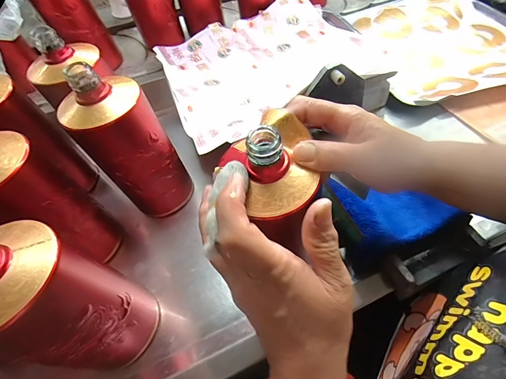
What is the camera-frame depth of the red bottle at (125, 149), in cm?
35.5
